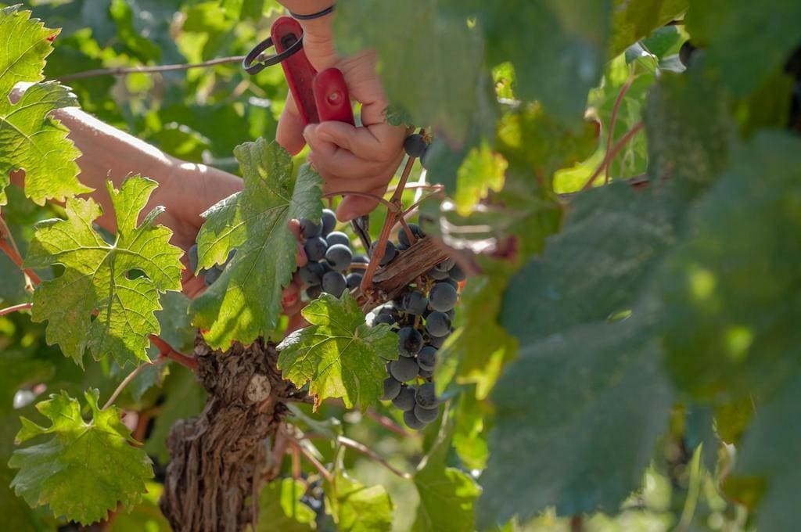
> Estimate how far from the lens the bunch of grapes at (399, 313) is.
86.8 centimeters
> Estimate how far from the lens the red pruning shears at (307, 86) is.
88.0 centimeters
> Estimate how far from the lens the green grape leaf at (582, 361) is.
56.0 centimeters
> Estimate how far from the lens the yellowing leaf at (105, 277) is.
83.8 centimeters
